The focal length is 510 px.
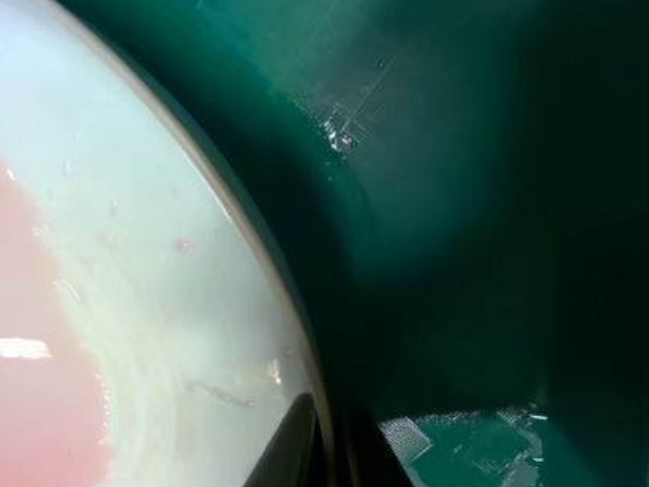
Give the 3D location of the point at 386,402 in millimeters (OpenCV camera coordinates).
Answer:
(12, 30, 97)

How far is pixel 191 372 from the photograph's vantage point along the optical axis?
0.331 feet

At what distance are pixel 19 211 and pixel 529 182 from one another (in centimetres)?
9.2

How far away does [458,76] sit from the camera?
0.244 feet

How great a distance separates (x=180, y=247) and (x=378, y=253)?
0.115ft

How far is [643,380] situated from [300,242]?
0.061m

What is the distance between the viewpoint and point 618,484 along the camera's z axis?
0.300 feet

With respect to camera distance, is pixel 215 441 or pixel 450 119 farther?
pixel 215 441

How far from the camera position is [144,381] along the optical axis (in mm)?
105

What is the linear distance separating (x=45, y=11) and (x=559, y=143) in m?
0.084

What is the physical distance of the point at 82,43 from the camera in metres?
0.084

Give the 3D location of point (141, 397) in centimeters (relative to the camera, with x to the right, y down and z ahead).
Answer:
(-3.8, 3.2, 10.6)

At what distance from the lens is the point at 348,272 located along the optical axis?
0.089 meters

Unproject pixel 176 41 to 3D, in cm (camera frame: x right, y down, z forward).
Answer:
(-2.4, -3.3, 8.2)

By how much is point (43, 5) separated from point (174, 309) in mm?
56

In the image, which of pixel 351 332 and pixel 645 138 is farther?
pixel 351 332

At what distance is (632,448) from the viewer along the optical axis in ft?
0.290

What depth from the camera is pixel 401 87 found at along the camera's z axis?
77 mm

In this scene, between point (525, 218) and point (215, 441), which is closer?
point (525, 218)

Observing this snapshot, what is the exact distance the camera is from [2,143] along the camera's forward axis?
0.094 m
